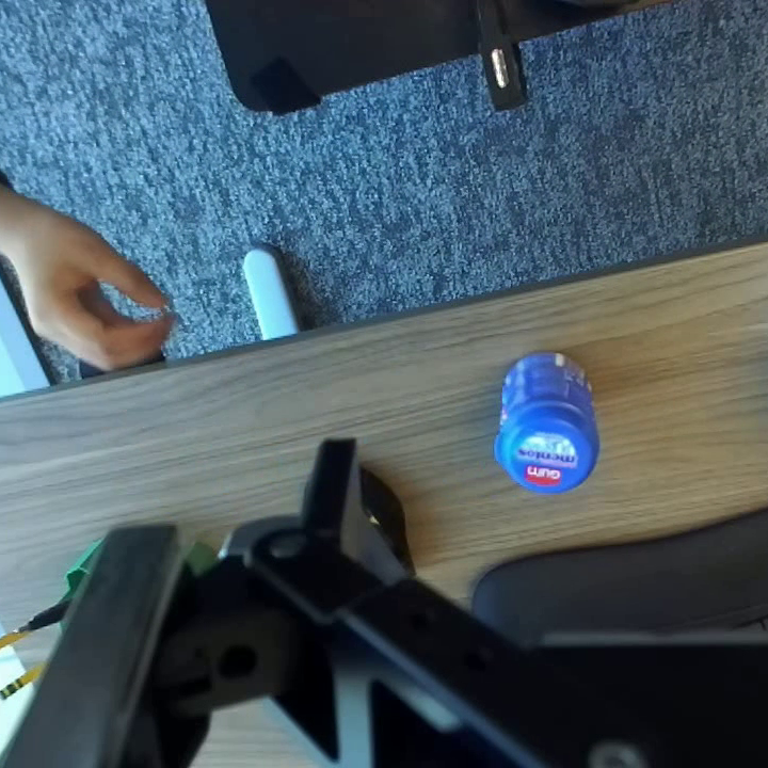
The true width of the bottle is 5.6 centimeters.
